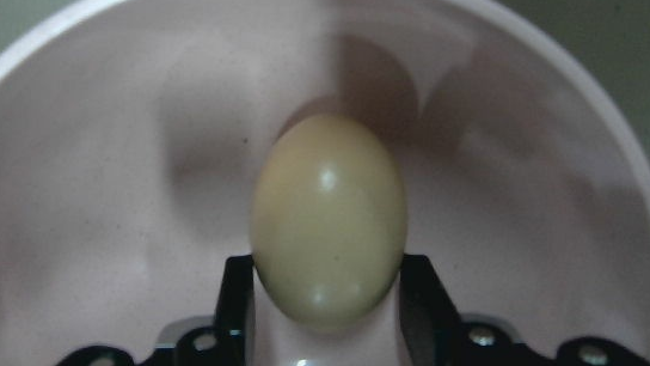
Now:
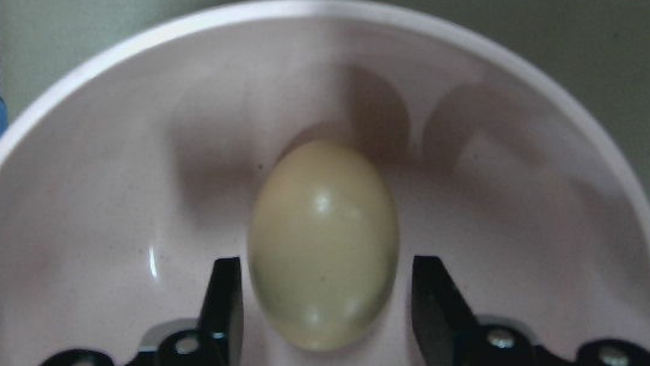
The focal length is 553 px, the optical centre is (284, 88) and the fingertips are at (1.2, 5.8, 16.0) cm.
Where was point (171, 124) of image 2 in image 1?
[157, 98]
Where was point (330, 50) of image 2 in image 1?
[323, 15]
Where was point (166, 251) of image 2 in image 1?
[160, 243]
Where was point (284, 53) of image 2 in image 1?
[274, 18]
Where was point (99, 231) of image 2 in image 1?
[83, 216]
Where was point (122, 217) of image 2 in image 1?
[109, 201]
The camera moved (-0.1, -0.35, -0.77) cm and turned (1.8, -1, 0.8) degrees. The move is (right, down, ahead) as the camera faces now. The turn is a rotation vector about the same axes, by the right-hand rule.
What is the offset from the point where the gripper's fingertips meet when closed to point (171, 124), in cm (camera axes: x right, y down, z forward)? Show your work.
Same point in image 1: (157, 98)
Lens distortion: small
Without the rotation = (157, 98) rotated by (-1.8, 1, -0.8) degrees = (167, 117)
Parallax in y = 117 − 124 = -7 px, too small to triangulate
Estimated depth ≈ 15.7 cm
Right of the camera = (x − centre x) × depth ÷ focal length = (171 − 284) × 15.7 ÷ 553 = -3.2 cm
Down from the camera = (y − centre y) × depth ÷ focal length = (124 − 88) × 15.7 ÷ 553 = 1.0 cm
Offset = (right, down, depth) − fingertips = (-3.2, 1.0, 15.7) − (1.2, 5.8, 16.0) = (-4.4, -4.8, -0.3) cm
Is that point where the fingertips would close? no
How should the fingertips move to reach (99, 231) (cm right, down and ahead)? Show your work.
Same point in image 1: (83, 216)
Lens distortion: small
Without the rotation = (83, 216) rotated by (-1.8, 1, -0.8) degrees = (94, 236)
Parallax in x = 94 − 99 = -5 px, too small to triangulate
Estimated depth ≈ 15.5 cm
Right of the camera = (x − centre x) × depth ÷ focal length = (99 − 284) × 15.5 ÷ 553 = -5.2 cm
Down from the camera = (y − centre y) × depth ÷ focal length = (231 − 88) × 15.5 ÷ 553 = 4.0 cm
Offset = (right, down, depth) − fingertips = (-5.2, 4.0, 15.5) − (1.2, 5.8, 16.0) = (-6.4, -1.8, -0.5) cm
Is that point where the fingertips would close? no
